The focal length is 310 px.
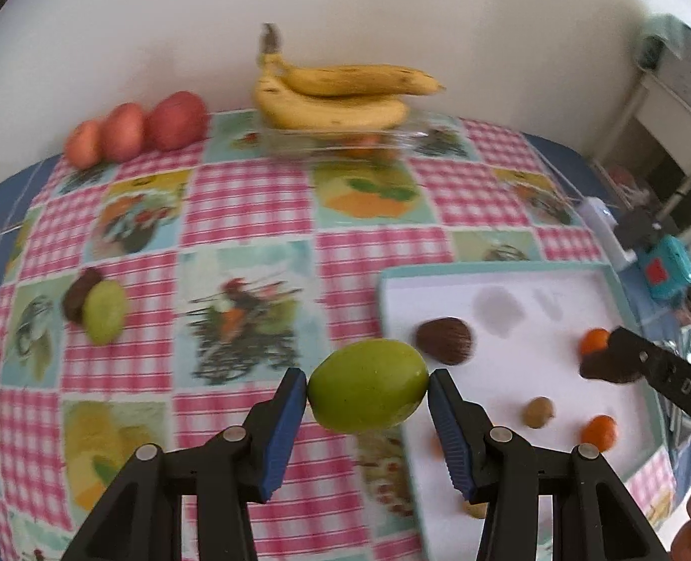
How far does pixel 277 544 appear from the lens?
0.472 feet

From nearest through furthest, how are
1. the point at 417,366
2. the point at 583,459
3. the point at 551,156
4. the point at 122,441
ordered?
1. the point at 583,459
2. the point at 417,366
3. the point at 122,441
4. the point at 551,156

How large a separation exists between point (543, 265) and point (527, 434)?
160mm

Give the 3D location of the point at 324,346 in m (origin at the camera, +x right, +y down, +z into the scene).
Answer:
(-0.015, 0.049, 0.222)

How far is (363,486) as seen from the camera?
17.3cm

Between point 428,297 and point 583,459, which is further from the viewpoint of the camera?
point 428,297

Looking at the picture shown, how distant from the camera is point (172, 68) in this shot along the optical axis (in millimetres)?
300

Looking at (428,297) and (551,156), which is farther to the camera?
(551,156)

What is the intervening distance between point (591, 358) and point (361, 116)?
0.293 metres

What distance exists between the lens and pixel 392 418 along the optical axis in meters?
0.106

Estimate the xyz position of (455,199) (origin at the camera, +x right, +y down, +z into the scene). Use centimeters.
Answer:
(11.8, -8.9, 31.2)

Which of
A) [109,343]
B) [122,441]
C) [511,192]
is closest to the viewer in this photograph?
[122,441]

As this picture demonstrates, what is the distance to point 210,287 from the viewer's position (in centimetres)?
23.5

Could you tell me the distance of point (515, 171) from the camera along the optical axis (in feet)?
1.251

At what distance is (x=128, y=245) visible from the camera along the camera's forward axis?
0.242 metres

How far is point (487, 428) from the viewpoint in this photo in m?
0.072

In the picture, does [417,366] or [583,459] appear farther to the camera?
[417,366]

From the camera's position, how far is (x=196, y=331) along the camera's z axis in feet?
0.708

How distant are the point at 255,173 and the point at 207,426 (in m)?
0.248

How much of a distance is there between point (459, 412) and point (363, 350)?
1.71 inches

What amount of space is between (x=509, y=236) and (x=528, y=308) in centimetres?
8.4

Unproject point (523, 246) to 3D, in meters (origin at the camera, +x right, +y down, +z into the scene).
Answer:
(0.191, -0.039, 0.292)

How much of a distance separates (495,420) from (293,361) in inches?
6.32
